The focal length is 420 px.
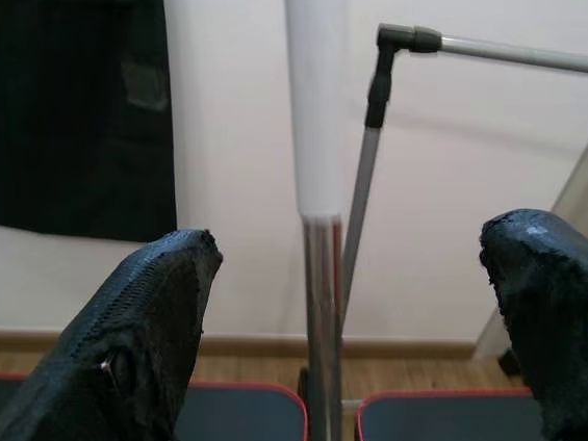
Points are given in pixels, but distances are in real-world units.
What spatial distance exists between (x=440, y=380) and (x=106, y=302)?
110.8 centimetres

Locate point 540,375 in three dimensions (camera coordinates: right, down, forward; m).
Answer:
(0.047, 0.030, 0.079)

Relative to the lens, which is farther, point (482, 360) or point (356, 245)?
point (482, 360)

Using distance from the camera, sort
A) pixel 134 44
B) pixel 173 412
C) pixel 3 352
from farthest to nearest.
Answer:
pixel 3 352 → pixel 134 44 → pixel 173 412

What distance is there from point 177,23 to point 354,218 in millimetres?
356

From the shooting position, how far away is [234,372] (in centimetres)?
98.3

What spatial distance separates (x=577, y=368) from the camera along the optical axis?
0.226 feet

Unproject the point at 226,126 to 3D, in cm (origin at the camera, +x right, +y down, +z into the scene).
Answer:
(-10.6, -14.8, 66.9)

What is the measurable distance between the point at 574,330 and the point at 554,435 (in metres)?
0.024

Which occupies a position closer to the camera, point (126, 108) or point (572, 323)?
point (572, 323)

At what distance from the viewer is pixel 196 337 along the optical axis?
8.3cm

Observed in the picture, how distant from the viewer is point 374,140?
507 millimetres

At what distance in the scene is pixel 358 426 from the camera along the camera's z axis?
428 mm

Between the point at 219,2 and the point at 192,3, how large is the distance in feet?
0.117

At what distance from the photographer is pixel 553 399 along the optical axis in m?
0.075

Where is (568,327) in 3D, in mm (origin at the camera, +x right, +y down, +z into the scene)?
(46, 18, 70)

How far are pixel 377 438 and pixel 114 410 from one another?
42.2cm

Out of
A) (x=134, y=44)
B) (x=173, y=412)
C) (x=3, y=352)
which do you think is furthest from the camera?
(x=3, y=352)

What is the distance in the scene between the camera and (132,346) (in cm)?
6.6

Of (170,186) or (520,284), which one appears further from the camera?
(170,186)

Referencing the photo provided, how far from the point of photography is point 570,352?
0.070m

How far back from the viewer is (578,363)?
0.069 metres
